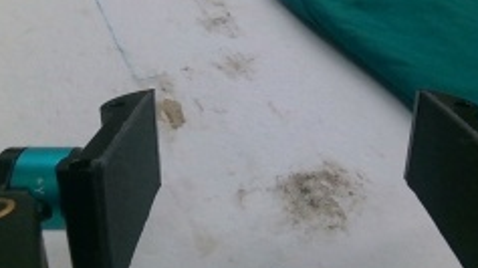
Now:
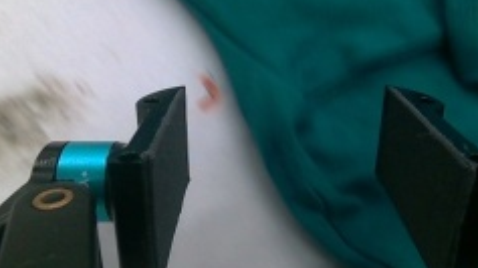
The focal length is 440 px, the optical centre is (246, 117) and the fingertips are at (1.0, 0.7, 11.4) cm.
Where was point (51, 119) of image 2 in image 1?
[342, 196]
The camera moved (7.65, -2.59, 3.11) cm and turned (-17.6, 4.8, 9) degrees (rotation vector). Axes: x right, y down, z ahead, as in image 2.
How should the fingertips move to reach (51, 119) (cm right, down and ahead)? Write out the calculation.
Same point in image 1: (342, 196)
Lens distortion: small
With the camera's turn undone = (342, 196) rotated by (17.6, -4.8, -9) degrees = (304, 47)
Disparity in x = 304 - 51 = 253 px
Pixels from centre = 304 - 246 = 58 px
Depth = (focal length × move right - pixels from centre × move ahead) / disparity = (440 × 7.65 - 58 × 3.11) / 253 = (3366 - 180.38) / 253 = 3185.62 / 253 = 12.6 cm
Right of the camera = (x - centre x) × depth / focal length = (51 - 246) × 12.6 / 440 = -5.6 cm
Down from the camera = (y - centre y) × depth / focal length = (119 - 117) × 12.6 / 440 = 0.1 cm
Offset = (right, down, depth) - fingertips = (-5.6, 0.1, 12.6) - (1.0, 0.7, 11.4) = (-6.6, -0.6, 1.2) cm
Would the fingertips close on that exact spot? no
